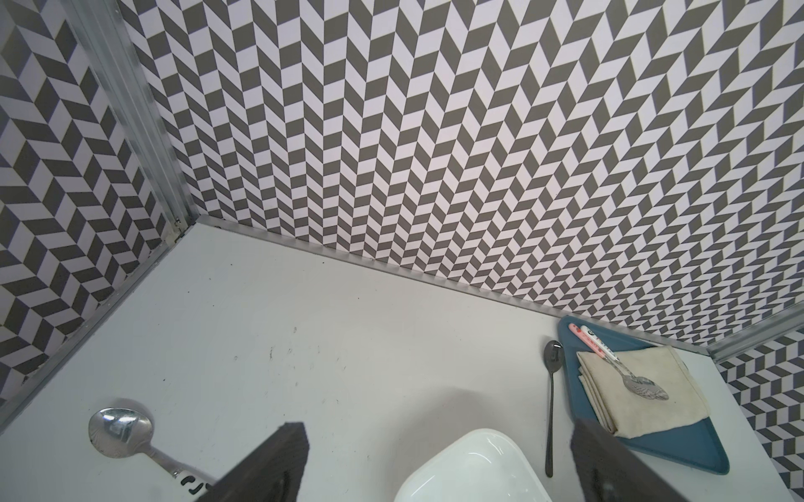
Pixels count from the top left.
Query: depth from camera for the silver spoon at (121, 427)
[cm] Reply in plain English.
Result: 29.5 centimeters.
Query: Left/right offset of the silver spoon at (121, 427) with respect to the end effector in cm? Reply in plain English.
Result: 31.8 centimeters to the left or so.
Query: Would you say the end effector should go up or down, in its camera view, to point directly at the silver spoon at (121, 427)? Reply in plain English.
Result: Should be down.
